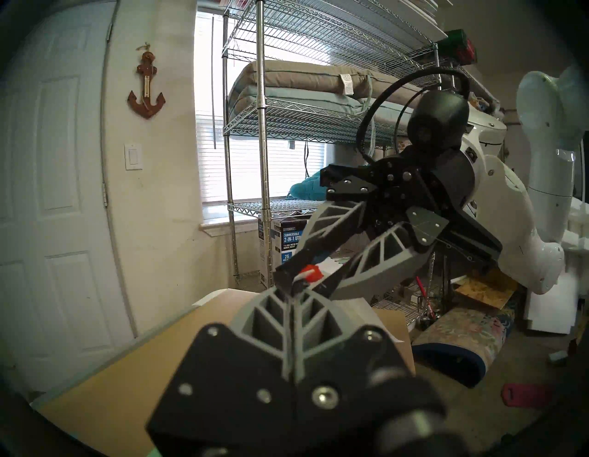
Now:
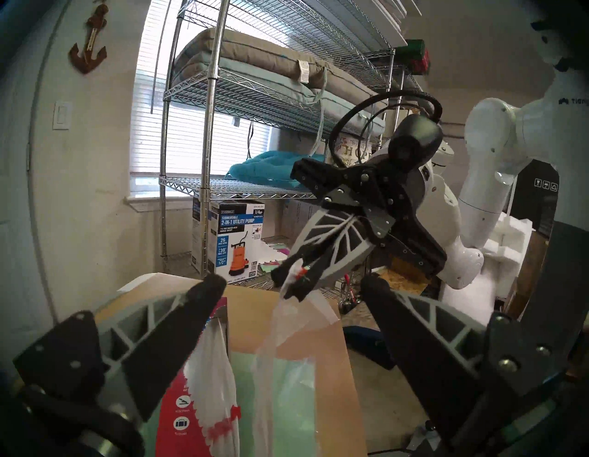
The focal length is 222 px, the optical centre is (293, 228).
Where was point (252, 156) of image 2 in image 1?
[310, 174]
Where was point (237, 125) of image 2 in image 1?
[292, 148]
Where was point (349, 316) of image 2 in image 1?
[428, 333]
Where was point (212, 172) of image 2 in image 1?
[273, 194]
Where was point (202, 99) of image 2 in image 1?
[256, 129]
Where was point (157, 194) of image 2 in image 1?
[227, 220]
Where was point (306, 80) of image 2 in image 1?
[350, 92]
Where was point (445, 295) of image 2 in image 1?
[532, 302]
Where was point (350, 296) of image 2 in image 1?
[428, 311]
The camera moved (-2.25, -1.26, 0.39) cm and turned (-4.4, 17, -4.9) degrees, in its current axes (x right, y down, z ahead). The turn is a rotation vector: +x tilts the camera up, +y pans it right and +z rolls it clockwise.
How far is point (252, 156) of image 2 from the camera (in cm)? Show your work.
Match in image 1: (310, 174)
Lens distortion: small
Without the rotation = (310, 174) rotated by (4.4, -17, 4.9) degrees = (249, 153)
Disparity in x = 249 - 252 = -3 px, too small to triangulate
Depth ≈ 144.7 cm
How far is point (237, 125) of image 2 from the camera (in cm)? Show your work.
Match in image 1: (292, 148)
Lens distortion: small
Without the rotation = (292, 148) rotated by (4.4, -17, 4.9) degrees = (231, 121)
Disparity in x = 231 - 237 = -6 px, too small to triangulate
Depth ≈ 131.9 cm
